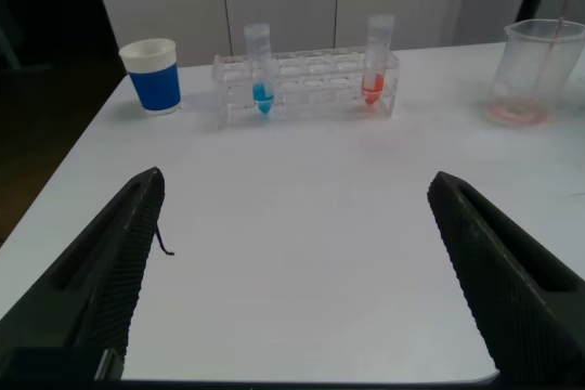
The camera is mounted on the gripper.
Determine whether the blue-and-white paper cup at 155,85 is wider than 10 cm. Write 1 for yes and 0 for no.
0

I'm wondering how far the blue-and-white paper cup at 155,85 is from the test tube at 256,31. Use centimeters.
16

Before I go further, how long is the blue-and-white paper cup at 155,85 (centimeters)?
11

